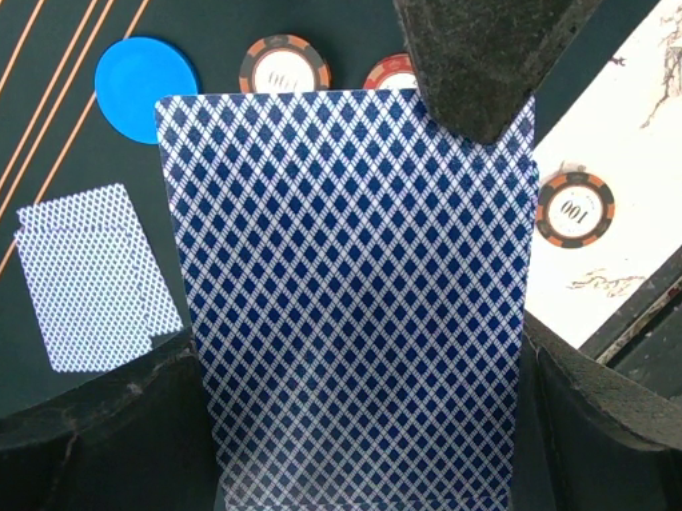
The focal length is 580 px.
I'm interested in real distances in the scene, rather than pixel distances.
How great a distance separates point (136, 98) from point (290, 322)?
216mm

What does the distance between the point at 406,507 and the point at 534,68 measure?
0.311 ft

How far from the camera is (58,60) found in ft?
0.953

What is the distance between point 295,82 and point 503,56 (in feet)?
0.619

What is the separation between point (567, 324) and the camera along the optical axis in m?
0.311

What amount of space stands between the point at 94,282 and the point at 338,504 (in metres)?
0.249

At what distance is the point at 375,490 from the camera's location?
0.124 meters

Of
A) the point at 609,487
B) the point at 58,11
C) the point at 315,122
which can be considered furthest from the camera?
the point at 58,11

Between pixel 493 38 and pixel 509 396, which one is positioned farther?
pixel 509 396

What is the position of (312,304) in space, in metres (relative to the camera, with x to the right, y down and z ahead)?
(-0.005, 0.009, 0.109)

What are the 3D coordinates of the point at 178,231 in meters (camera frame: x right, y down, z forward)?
(-0.029, -0.004, 0.107)

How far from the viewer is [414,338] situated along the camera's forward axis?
0.110 meters

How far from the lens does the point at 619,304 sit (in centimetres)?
30.3

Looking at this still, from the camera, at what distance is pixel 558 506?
9.0 centimetres

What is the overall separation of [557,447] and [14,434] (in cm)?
7.7

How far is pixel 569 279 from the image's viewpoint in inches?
11.86

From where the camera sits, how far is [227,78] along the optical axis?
28.3 centimetres

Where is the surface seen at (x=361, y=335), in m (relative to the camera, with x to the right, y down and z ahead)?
(0.004, 0.015, 0.110)

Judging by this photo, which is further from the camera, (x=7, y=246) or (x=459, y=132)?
(x=7, y=246)

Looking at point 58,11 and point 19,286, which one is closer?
point 58,11

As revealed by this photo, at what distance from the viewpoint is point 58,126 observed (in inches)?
11.92

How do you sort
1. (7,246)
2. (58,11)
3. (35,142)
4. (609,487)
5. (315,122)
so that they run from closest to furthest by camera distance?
(609,487)
(315,122)
(58,11)
(35,142)
(7,246)

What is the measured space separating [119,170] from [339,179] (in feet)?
0.782
